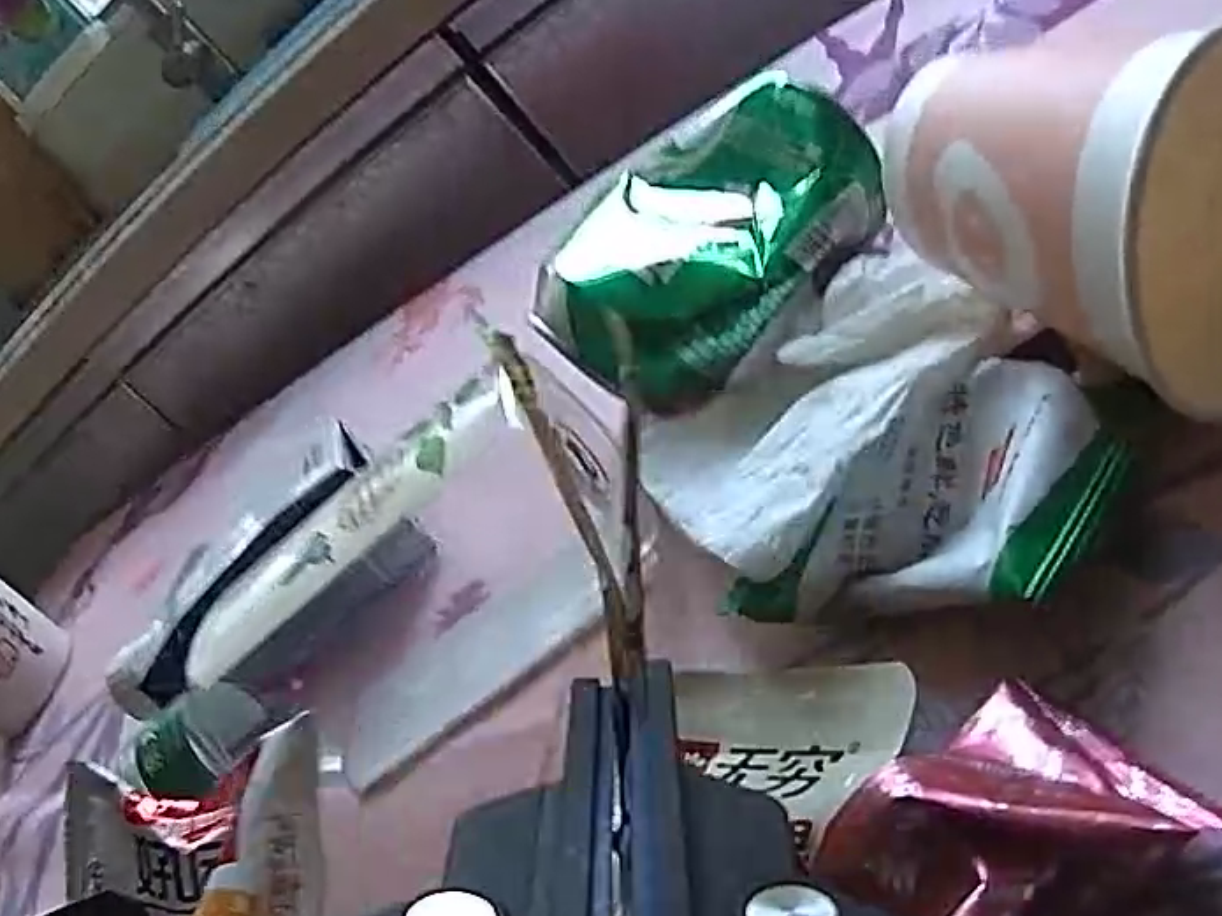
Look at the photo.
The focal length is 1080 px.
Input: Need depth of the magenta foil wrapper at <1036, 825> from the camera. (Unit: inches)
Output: Around 5.7 inches.
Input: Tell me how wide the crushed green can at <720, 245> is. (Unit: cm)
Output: It's about 10.4 centimetres across.
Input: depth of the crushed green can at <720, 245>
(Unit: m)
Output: Its depth is about 0.288 metres.
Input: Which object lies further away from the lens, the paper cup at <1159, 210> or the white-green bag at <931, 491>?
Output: The white-green bag is the farther one.
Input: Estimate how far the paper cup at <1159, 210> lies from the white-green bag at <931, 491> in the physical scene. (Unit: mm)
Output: ~80 millimetres
